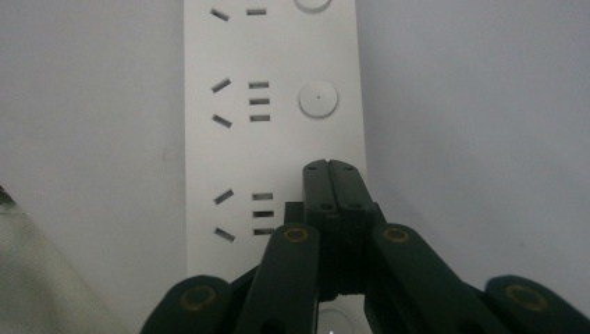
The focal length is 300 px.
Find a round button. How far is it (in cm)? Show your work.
Location: (317, 93)
Edges: (299, 99), (337, 99)
Size in the image = 337 - 299 = 38 px
True size ≈ 1.4 cm
Depth = focal length × true size / size in the image = 300 × 1.4 / 38 = 11.1 cm
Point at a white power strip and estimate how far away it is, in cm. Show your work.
Location: (273, 106)
Edges: (187, 140), (363, 140)
Size in the image = 363 - 187 = 176 px
True size ≈ 6.6 cm
Depth = focal length × true size / size in the image = 300 × 6.6 / 176 = 11.2 cm
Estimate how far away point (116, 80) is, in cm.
14.6
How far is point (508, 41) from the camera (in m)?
0.149
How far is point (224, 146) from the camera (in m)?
0.112
